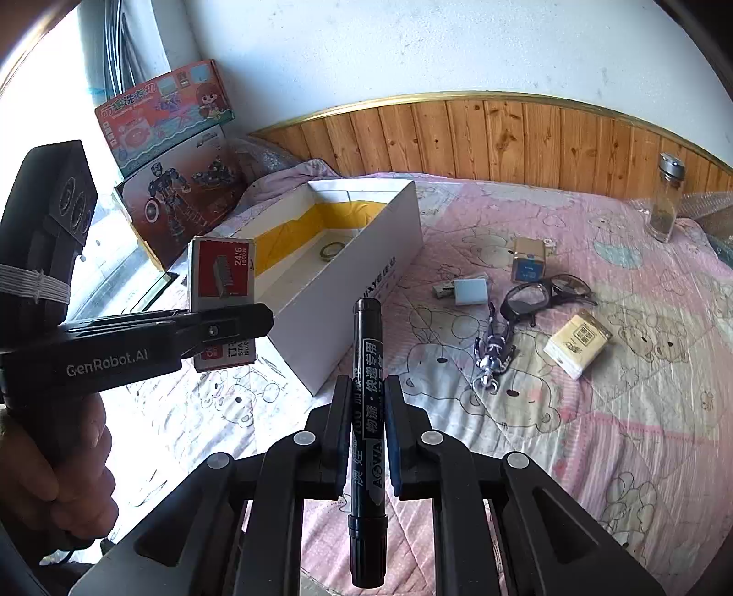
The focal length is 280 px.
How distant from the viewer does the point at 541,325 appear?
29.8 centimetres

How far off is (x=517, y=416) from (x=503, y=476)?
21.4 centimetres

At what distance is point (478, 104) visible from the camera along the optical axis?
1.581 feet

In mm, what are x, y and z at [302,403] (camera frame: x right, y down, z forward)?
(-74, 106, 306)

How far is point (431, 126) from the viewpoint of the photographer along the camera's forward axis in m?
0.581

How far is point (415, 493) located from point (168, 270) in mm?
919

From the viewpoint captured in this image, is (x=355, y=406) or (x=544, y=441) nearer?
(x=355, y=406)

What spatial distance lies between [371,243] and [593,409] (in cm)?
31.4

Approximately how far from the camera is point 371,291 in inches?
13.84

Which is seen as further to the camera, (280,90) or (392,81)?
(280,90)

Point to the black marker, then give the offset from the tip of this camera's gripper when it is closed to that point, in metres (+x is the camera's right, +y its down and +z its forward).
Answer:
(366,412), offset (-0.001, 0.004, -0.021)

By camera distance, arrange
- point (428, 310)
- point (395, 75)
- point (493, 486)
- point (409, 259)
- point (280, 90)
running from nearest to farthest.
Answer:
point (493, 486) → point (428, 310) → point (409, 259) → point (395, 75) → point (280, 90)

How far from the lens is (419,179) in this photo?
0.679 metres

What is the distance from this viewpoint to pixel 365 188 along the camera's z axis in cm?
43.6

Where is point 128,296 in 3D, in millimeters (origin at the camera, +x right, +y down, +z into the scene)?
(-810, -50, 704)

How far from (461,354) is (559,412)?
0.132m

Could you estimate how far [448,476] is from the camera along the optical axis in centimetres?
6.3

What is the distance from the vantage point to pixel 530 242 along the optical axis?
0.342 meters
